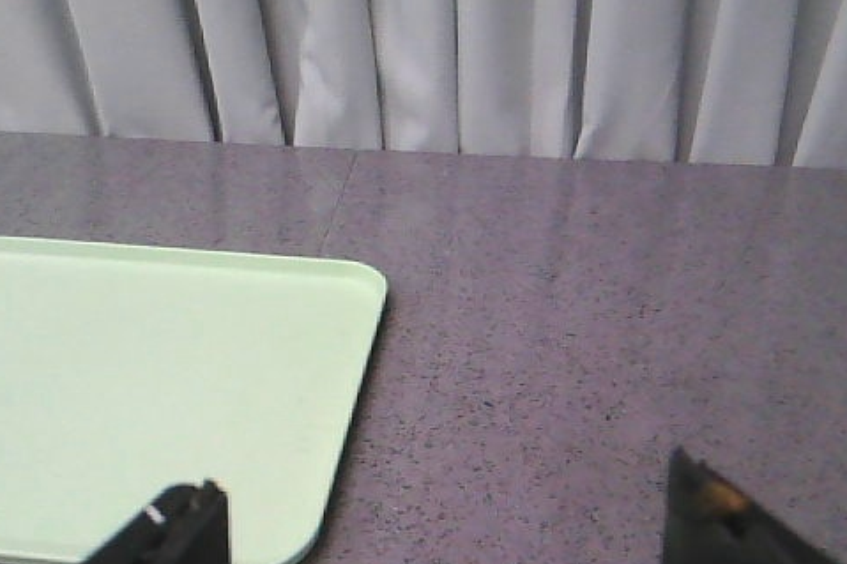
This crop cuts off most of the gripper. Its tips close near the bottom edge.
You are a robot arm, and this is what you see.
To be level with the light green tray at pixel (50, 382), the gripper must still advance 13.1 inches.
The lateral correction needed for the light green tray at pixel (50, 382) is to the left.
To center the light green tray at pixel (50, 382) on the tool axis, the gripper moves 8.2 inches to the left and 5.4 inches down.
